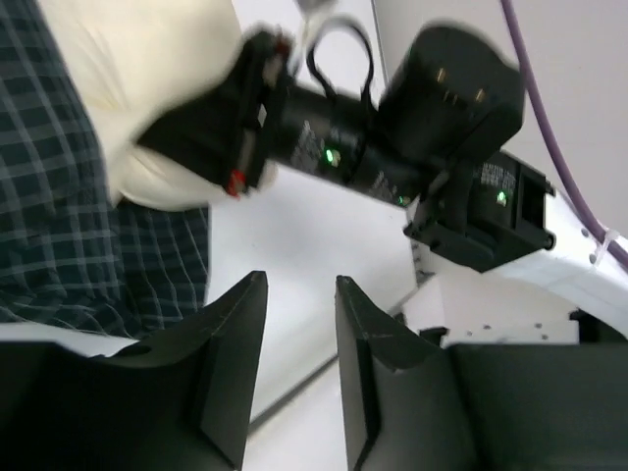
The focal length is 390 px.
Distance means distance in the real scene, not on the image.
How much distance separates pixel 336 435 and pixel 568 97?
67.5 cm

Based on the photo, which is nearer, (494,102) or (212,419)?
(212,419)

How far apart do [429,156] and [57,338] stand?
298mm

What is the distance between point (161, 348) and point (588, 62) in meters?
0.800

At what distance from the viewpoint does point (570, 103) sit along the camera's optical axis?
0.661m

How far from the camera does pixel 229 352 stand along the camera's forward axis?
0.086m

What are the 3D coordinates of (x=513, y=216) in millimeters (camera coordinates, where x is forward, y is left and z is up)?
(244, -126, 12)

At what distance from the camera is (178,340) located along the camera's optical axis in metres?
0.081

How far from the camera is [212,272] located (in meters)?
0.410

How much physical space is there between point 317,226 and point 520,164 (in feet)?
1.076

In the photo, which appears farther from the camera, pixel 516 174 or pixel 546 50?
pixel 546 50

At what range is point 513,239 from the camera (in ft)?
0.798

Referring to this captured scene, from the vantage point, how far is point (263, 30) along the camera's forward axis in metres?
0.217

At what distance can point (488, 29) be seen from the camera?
0.710m

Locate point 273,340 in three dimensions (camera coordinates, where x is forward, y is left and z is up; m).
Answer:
(0.476, 0.052, -0.128)

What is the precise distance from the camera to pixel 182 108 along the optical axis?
0.258m

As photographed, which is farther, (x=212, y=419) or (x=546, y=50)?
(x=546, y=50)

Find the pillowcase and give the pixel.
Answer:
(59,217)
